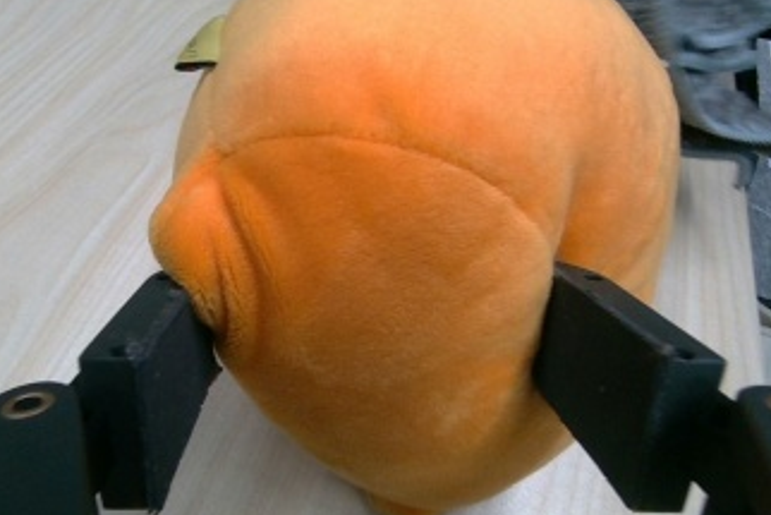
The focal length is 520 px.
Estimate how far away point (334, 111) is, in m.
0.074
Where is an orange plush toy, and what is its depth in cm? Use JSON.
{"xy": [429, 147], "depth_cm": 7.2}
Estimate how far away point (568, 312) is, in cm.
8.2
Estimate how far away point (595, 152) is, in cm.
8.3
